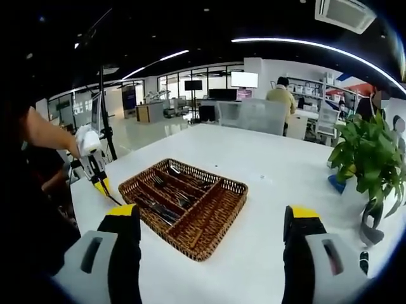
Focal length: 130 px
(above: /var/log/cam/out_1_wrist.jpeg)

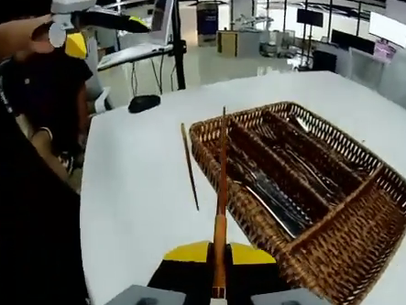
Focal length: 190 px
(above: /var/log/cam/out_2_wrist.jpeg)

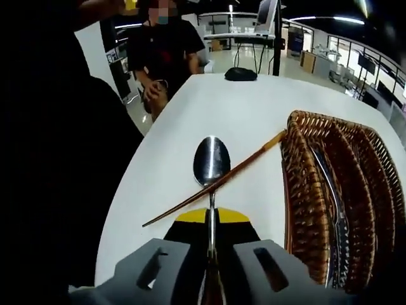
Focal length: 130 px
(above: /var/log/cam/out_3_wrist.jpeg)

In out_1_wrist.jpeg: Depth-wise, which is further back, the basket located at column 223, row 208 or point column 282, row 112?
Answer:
point column 282, row 112
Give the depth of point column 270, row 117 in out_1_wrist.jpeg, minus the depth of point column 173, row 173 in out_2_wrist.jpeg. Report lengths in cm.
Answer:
77.9
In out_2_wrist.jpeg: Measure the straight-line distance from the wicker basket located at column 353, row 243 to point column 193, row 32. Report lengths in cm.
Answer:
693.7
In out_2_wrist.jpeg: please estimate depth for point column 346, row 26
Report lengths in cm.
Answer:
332.5
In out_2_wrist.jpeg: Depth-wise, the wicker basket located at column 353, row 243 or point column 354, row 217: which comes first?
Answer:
wicker basket located at column 353, row 243
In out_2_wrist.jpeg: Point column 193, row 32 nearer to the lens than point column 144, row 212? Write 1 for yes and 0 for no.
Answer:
0
